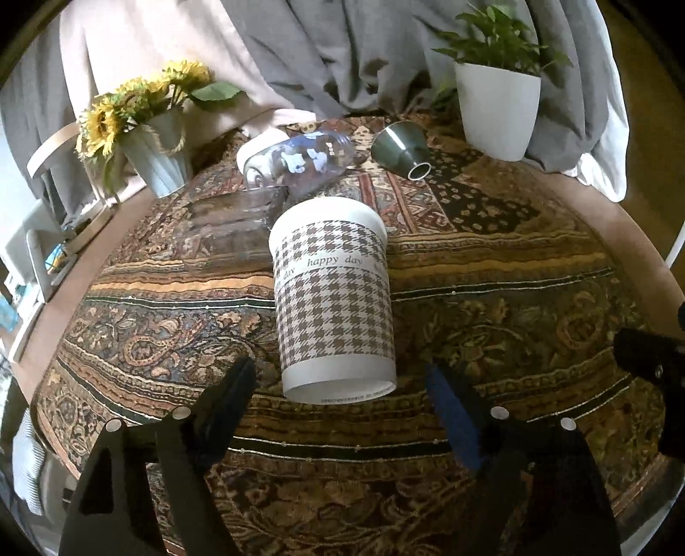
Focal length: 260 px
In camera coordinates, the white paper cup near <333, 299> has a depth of 10.7 cm.
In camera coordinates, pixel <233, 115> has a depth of 43.3 cm.
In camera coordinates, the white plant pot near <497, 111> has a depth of 25.7 cm.
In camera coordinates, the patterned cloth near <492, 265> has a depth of 17.8 cm.
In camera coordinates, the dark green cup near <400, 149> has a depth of 25.8 cm.
